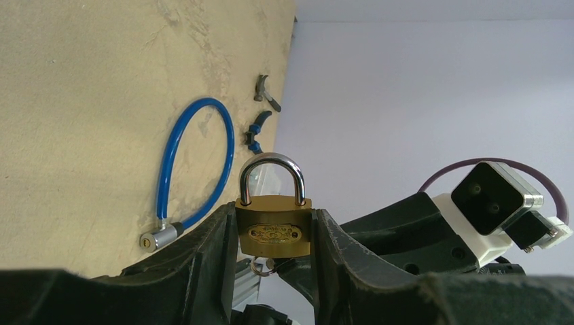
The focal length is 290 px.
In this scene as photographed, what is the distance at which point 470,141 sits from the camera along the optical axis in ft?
2.370

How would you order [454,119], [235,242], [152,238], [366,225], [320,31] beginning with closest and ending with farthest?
[235,242]
[366,225]
[152,238]
[454,119]
[320,31]

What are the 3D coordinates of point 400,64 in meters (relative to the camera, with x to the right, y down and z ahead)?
(0.317, -0.271, 0.807)

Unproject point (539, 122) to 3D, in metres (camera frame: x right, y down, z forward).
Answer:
(0.615, -0.096, 0.693)

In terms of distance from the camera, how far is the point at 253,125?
24.61 inches

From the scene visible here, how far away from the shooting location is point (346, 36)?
0.866 meters

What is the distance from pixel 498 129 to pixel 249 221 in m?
0.802

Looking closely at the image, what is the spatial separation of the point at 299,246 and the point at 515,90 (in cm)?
84.8

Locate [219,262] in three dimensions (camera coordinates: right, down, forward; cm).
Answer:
(-2.2, 3.2, 9.4)

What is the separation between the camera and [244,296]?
2.335 feet

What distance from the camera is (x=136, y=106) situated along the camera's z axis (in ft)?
1.068

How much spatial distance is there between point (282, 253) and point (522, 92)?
2.812 ft

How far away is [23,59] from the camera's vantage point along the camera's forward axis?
21.9cm

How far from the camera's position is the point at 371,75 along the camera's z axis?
0.821m

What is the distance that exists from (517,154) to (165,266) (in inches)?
33.68

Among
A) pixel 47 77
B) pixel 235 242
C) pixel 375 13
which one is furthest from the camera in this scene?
pixel 375 13

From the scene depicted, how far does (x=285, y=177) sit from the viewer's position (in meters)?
0.821

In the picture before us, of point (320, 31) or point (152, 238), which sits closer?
point (152, 238)

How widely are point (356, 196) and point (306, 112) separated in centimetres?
27.9

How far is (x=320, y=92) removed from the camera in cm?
84.8

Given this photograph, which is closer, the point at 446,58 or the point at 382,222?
the point at 382,222

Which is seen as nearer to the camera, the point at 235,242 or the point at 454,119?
the point at 235,242

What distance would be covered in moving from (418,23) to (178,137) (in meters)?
0.766
